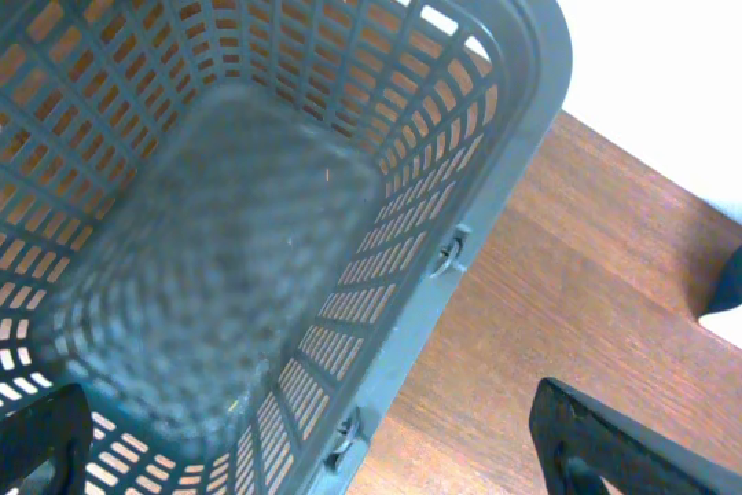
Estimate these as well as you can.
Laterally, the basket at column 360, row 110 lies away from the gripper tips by 4.3 centimeters right.
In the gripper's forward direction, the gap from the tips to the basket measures 37.3 centimeters.
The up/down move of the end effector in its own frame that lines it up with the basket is 0.3 centimeters up.
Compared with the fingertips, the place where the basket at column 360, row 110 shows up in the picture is higher.
